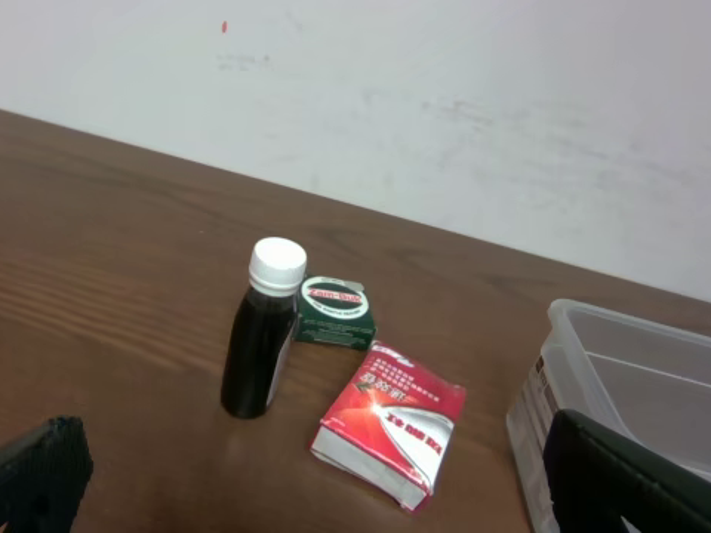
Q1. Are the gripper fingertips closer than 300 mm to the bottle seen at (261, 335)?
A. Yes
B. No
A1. A. Yes

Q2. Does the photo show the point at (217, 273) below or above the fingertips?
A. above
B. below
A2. A. above

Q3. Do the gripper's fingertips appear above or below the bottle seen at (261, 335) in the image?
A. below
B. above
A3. A. below

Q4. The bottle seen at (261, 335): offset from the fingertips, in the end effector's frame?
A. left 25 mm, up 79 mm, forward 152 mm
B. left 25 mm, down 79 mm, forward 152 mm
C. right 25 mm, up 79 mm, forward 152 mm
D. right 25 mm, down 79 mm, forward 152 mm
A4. B. left 25 mm, down 79 mm, forward 152 mm

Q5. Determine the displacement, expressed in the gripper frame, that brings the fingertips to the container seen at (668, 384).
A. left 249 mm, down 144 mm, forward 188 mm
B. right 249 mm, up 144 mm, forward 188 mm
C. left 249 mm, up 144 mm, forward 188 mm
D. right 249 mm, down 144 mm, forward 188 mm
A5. D. right 249 mm, down 144 mm, forward 188 mm

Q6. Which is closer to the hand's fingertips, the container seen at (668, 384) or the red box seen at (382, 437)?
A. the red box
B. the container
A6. A. the red box

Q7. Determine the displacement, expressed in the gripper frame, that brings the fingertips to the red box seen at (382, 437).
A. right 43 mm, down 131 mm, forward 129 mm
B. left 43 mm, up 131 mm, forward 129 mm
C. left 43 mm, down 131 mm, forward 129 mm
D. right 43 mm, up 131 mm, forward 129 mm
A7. A. right 43 mm, down 131 mm, forward 129 mm

